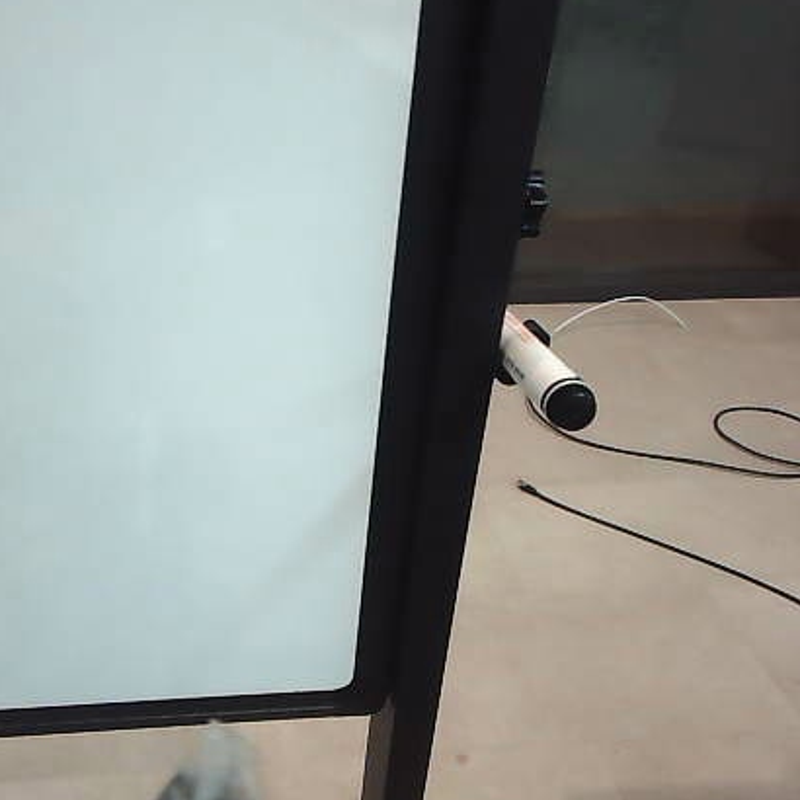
With columns numbered from the left edge, is the column shift that would bring the whiteboard @ <20, 348> to the centre negative or positive? Return JSON.

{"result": "positive"}

Would panning the wrist camera slightly right bring the pen @ <547, 379> nearer the image centre? Return JSON.

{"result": "yes"}

